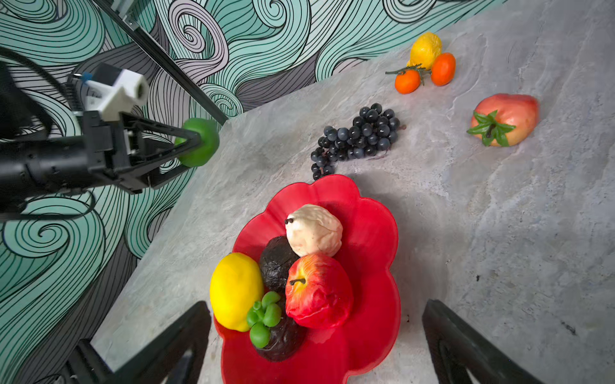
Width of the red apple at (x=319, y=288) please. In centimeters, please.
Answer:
7.1 centimeters
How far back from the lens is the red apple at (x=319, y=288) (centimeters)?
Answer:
20.6 centimeters
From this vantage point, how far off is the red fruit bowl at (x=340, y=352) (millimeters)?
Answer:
209 millimeters
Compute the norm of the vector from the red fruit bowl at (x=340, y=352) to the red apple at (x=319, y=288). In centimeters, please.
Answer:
6.3 centimeters
